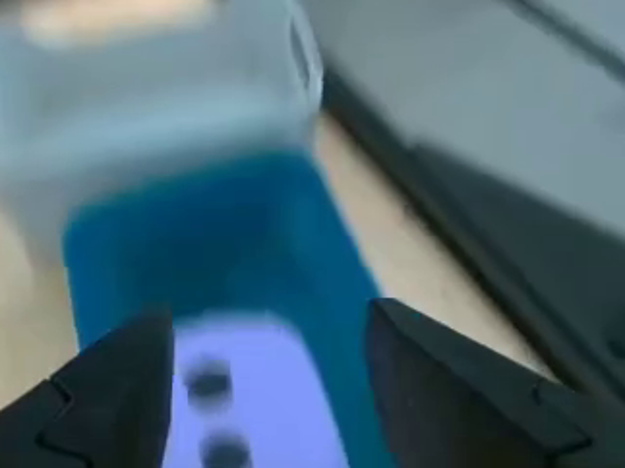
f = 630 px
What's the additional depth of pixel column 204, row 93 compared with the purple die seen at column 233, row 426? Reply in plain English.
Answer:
Close to 21.9 cm.
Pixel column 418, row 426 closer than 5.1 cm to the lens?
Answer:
Nope.
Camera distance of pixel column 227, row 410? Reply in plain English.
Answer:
21.2 cm.
